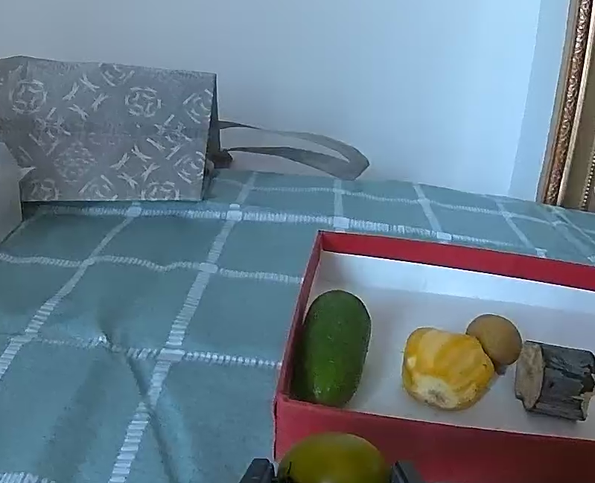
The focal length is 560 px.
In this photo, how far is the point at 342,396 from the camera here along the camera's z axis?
0.755ft

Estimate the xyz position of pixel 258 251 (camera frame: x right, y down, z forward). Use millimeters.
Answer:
(-29, 7, 414)

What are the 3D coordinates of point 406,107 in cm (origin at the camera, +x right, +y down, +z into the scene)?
(15.0, -19.2, 76.4)

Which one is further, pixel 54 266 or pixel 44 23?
pixel 44 23

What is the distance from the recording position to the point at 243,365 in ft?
0.906

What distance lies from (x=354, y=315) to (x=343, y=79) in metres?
0.555

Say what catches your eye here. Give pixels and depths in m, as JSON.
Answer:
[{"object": "tablecloth", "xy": [40, 350], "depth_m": 0.271}, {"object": "red tray", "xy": [554, 456], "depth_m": 0.187}]

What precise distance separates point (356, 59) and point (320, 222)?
362mm

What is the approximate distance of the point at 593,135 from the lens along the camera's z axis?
66.6 centimetres

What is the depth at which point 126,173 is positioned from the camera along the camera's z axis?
0.477 metres

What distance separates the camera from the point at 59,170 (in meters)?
0.466

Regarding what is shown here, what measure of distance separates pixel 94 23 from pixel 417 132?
488mm

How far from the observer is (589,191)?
696 millimetres

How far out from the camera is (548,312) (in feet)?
1.147

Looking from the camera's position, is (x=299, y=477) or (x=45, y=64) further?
(x=45, y=64)

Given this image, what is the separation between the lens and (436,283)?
364 millimetres

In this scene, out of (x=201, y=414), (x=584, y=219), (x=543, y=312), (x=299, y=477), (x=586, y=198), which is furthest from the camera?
(x=586, y=198)

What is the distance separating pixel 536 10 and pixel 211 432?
0.742 m
